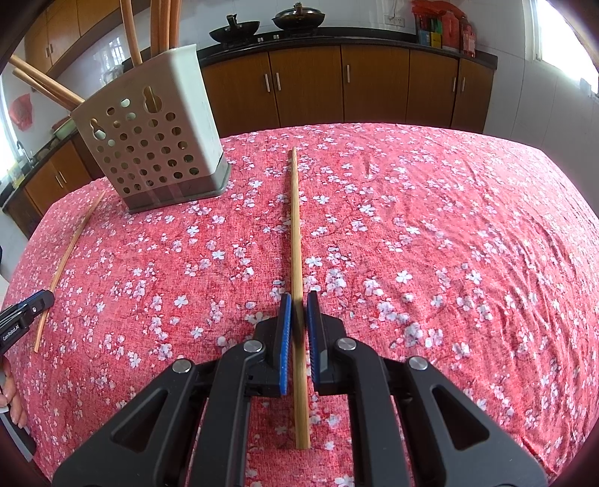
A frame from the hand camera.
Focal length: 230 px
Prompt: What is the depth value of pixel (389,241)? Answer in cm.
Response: Roughly 15.3cm

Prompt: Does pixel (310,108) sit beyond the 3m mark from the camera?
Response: No

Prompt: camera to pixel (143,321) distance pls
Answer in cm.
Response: Roughly 12.9cm

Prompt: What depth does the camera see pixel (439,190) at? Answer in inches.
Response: Roughly 7.3in

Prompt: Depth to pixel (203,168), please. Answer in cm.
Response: Roughly 18.7cm

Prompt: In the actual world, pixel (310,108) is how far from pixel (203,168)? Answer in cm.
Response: Roughly 119.9cm

